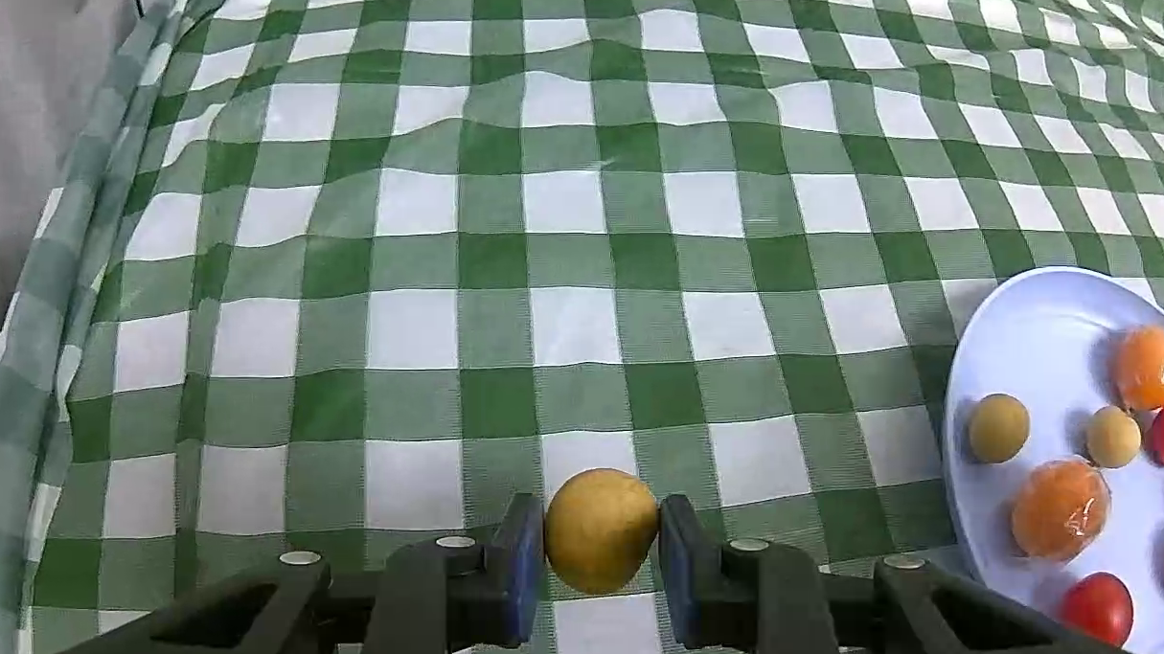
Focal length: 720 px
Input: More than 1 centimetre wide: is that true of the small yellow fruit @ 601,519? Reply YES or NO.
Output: YES
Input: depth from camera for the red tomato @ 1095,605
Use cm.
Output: 20.7 centimetres
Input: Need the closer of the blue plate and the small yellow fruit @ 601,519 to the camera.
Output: the small yellow fruit
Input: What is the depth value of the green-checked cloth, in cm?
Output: 33.3 centimetres
